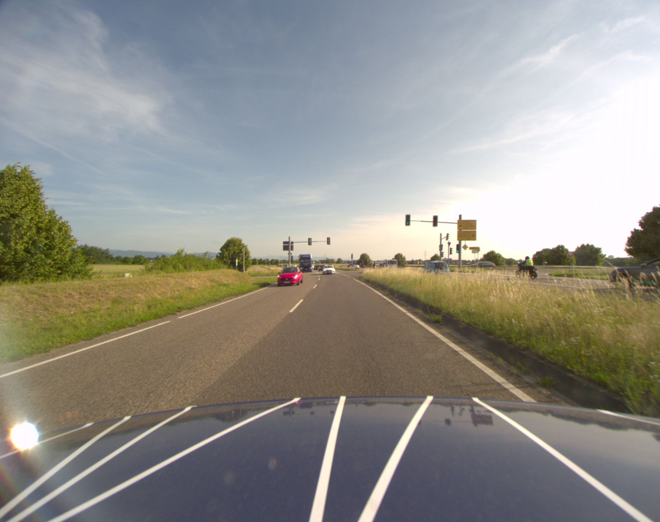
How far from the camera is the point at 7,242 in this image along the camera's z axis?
11671 millimetres

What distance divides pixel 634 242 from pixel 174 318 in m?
40.0

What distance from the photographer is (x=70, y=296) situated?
8.45 meters

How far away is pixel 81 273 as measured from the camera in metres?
13.0

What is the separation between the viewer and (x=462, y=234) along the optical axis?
32314 millimetres

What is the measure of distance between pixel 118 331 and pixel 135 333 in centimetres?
38

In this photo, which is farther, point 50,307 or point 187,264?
point 187,264

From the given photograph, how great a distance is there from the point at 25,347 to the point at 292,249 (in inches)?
1777

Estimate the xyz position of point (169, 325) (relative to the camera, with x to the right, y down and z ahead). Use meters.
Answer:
(-4.99, 2.00, 8.29)

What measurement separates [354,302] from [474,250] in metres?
26.0

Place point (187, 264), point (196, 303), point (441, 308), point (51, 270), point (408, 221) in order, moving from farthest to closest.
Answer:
point (408, 221)
point (187, 264)
point (51, 270)
point (196, 303)
point (441, 308)

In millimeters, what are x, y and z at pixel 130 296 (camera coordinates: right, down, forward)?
(-7550, 1356, 10203)

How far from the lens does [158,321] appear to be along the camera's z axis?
864 centimetres

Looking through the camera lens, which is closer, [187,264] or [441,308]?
[441,308]

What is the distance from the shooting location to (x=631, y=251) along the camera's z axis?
24984 millimetres

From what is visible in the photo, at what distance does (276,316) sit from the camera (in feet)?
28.5

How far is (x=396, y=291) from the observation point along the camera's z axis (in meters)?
11.9

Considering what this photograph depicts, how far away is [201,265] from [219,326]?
16.4 meters

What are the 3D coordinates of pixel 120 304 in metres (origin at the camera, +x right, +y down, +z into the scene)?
(-7.30, 1.53, 9.41)

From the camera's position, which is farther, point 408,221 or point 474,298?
point 408,221

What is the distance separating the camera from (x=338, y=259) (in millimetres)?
79223

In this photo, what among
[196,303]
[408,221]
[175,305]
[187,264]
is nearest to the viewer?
[175,305]

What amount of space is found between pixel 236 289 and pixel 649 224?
39372mm
